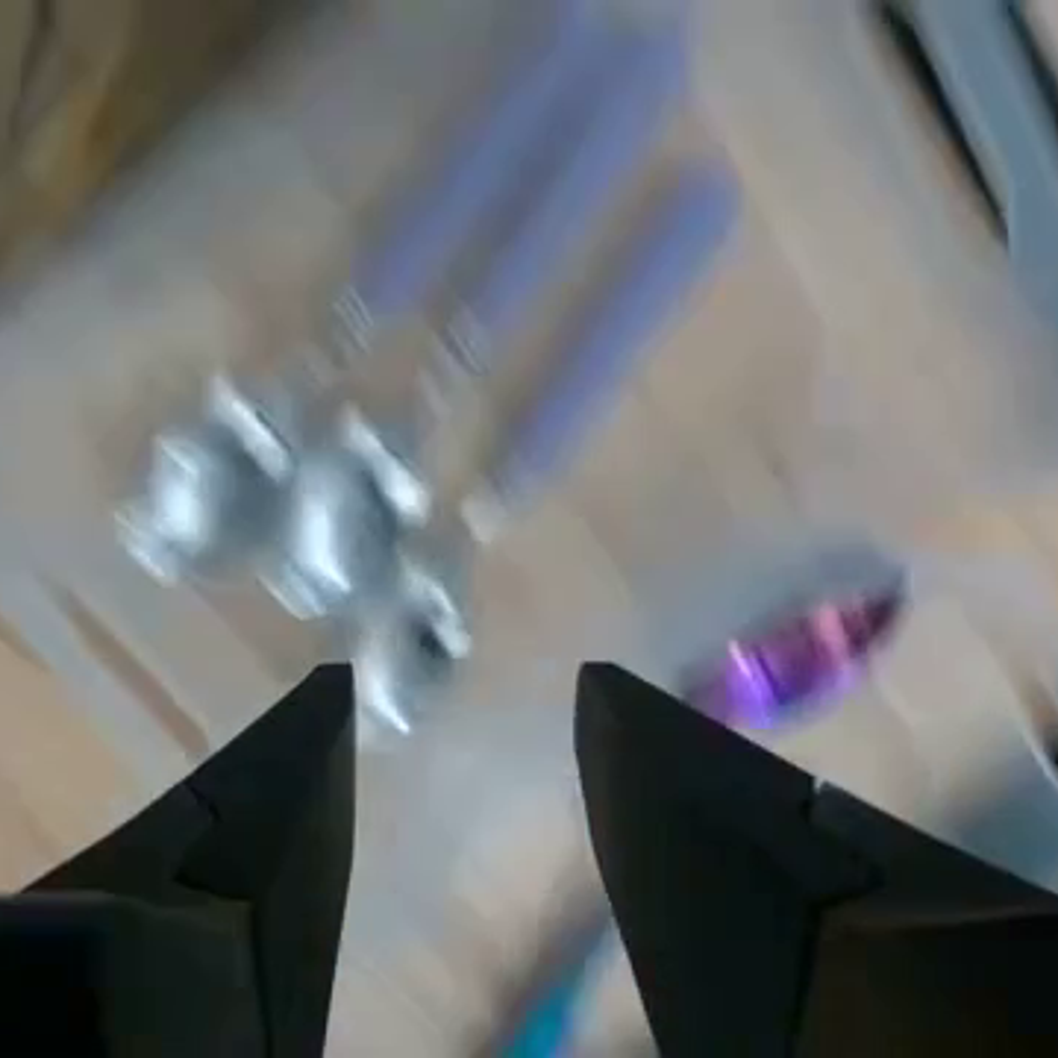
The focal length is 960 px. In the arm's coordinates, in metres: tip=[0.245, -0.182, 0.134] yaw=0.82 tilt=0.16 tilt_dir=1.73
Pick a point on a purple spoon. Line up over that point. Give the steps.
Purple spoon: at (809, 636)
Where the gripper would land: (382, 485)
Offset right in the image ≈ 0.117 m
Offset up in the image ≈ -0.043 m
Image right, in the arm's axes = (cos(yaw), sin(yaw)) = (cos(0.82), sin(0.82)) = (0.682, 0.731)
Image up, in the arm's axes = (-sin(yaw), cos(yaw)) = (-0.731, 0.682)
Move = offset right × image right + offset up × image up = 0.117 × (0.682, 0.731) + (-0.043) × (-0.731, 0.682) = (0.111, 0.056) m
Goal = tip + move = (0.245, -0.182) + (0.111, 0.056) = (0.356, -0.126) m
Length of the move = √(0.111² + 0.056²) = 0.124 m
Lined up to begin with (within 0.02 m)? 0.124 ≥ 0.02, so no
